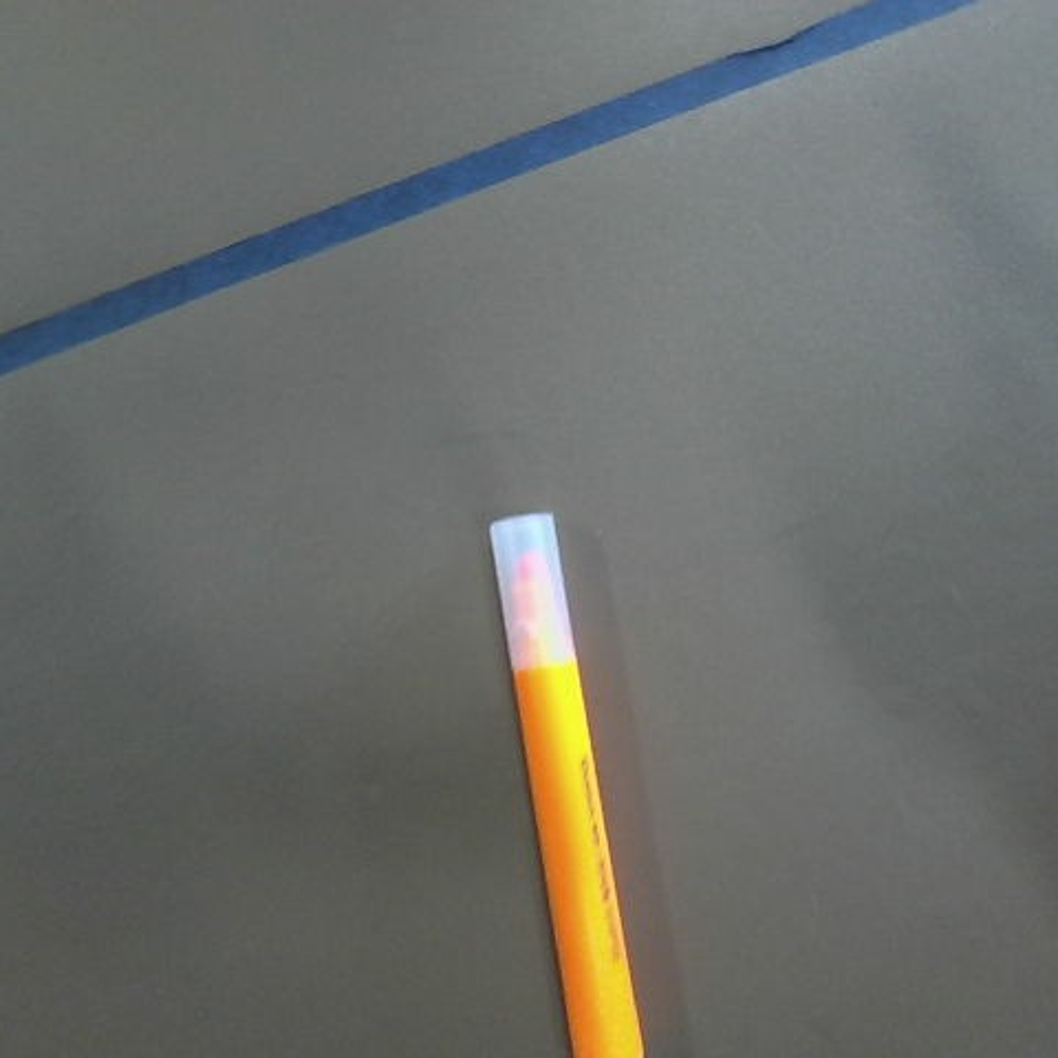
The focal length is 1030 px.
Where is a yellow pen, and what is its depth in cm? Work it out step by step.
Position in the image: (576, 821)
Opposite edges: (531, 794), (596, 783)
Size in pixels = sqrt((596 - 531)^2 + (794 - 783)^2) = 66 px
Physical size ≈ 1.6 cm
Depth = focal length * physical size / size in pixels = 1030 * 1.6 / 66 = 25.0 cm
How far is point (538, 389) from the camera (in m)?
0.259
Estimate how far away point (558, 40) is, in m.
0.266
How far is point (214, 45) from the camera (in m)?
0.269
